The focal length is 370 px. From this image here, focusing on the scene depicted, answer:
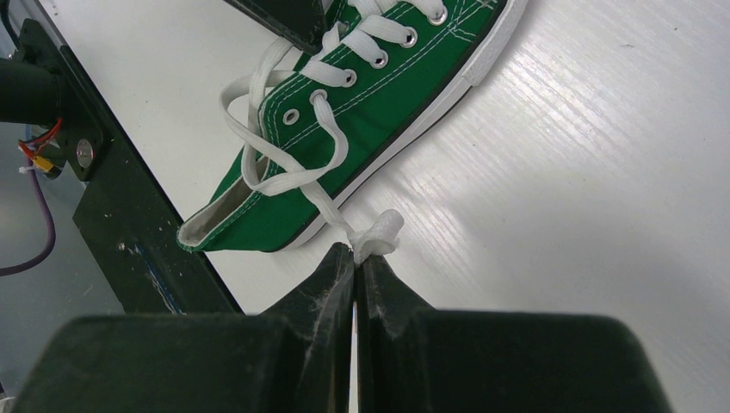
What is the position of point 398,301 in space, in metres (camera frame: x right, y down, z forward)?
(0.009, 0.023, 0.088)

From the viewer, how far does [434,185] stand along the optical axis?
0.725ft

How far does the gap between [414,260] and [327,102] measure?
108mm

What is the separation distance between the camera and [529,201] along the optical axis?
198 millimetres

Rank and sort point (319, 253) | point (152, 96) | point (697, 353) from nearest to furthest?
point (697, 353) → point (319, 253) → point (152, 96)

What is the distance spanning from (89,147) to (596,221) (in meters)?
0.448

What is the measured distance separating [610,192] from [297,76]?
6.51 inches

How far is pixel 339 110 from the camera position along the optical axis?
199mm

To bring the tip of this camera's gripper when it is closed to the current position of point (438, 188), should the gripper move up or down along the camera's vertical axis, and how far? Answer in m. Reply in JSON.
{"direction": "up", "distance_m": 0.028}

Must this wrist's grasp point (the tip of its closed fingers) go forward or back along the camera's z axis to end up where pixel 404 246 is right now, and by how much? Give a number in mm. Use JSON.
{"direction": "forward", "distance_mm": 84}

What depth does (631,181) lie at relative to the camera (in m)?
0.176

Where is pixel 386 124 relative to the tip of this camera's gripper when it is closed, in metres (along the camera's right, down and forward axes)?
(0.016, -0.063, 0.059)

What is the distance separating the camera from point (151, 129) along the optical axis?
1.122 feet

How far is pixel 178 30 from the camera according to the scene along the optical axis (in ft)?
1.030

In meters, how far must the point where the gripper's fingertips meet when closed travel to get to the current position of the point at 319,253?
0.120

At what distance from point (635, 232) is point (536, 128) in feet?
0.226

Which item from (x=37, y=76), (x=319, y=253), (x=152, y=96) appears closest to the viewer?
(x=319, y=253)

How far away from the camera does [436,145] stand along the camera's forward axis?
0.218m

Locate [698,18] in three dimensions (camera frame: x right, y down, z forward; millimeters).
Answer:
(146, -81, 160)

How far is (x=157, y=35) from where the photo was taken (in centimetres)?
32.7

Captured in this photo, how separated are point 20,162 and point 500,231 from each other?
0.587 m

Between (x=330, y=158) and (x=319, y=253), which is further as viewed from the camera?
(x=319, y=253)

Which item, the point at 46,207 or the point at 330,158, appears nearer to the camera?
the point at 330,158

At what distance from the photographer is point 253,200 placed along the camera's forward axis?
0.211 m

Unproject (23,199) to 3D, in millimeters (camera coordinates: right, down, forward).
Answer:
(-443, -8, 481)

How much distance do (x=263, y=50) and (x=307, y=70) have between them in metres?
0.108

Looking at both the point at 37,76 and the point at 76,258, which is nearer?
the point at 37,76
